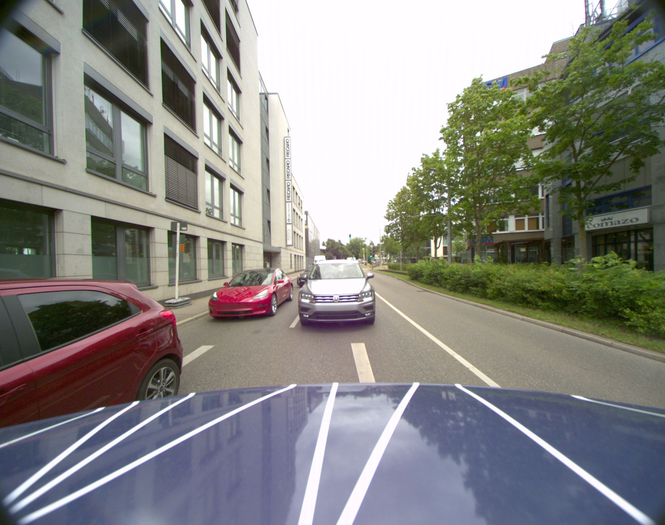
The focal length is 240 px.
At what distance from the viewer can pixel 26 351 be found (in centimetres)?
167

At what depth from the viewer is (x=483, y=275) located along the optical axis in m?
9.35

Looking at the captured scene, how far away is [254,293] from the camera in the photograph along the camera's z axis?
7.11m

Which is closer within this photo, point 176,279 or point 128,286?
point 128,286

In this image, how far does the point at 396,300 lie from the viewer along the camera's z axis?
10273mm

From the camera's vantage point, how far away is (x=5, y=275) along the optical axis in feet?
15.3

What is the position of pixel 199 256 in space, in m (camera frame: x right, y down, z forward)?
(-5.96, -0.25, 10.82)

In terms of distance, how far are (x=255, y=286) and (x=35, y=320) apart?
21.3 ft

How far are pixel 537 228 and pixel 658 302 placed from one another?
108ft

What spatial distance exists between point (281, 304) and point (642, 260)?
72.5ft

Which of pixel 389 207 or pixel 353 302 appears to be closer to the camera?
pixel 353 302

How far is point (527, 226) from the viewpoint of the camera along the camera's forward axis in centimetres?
2501

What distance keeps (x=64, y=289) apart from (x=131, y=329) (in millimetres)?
5116

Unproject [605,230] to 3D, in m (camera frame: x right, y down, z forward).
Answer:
(15.60, -1.84, 13.37)

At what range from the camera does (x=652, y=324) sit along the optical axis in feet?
13.6

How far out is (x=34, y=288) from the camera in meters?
5.13

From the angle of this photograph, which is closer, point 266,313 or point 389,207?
point 266,313

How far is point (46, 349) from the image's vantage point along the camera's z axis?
5.88ft

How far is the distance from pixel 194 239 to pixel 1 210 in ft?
20.2

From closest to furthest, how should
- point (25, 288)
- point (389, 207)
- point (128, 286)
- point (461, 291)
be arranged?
1. point (25, 288)
2. point (128, 286)
3. point (461, 291)
4. point (389, 207)

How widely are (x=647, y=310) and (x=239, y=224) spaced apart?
17.3 metres

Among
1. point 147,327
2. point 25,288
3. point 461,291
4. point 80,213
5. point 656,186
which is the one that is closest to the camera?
point 147,327

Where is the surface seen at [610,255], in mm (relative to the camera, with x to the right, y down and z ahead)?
(21376, -576, 18009)
